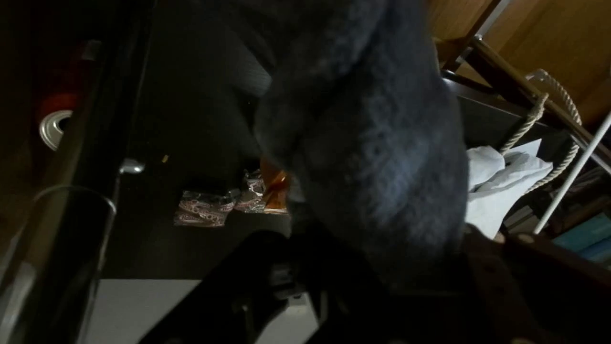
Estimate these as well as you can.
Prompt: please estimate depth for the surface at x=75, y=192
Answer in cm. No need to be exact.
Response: The surface at x=75, y=192 sits about 14cm away.

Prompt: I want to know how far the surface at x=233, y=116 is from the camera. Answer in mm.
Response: Maybe 449mm.

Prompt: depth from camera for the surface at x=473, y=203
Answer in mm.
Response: 617mm.

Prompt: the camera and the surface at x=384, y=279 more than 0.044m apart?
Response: yes

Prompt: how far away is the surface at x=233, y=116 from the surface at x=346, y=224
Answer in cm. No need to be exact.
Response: About 38cm, straight-line.

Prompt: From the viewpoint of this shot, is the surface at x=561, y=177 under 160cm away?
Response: yes

